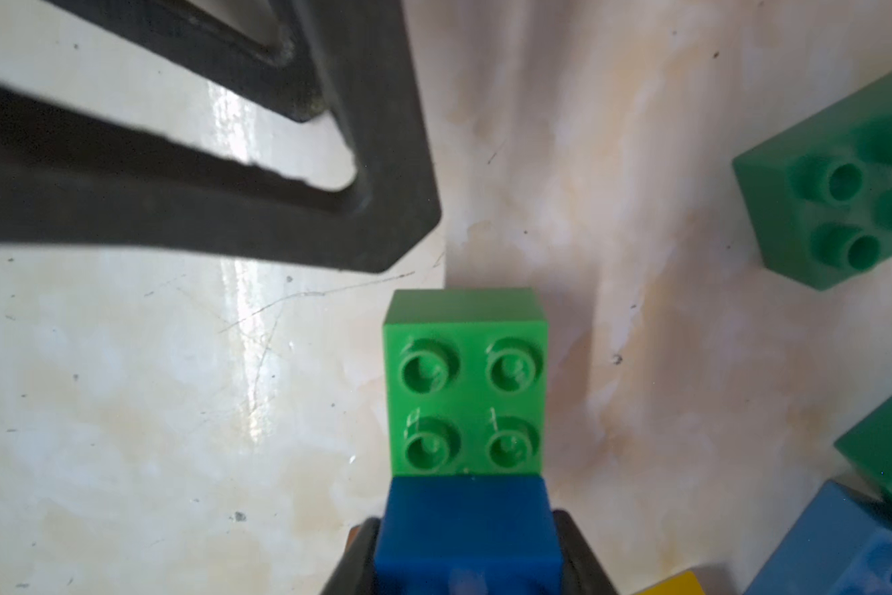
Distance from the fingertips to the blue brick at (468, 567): 0.020 metres.
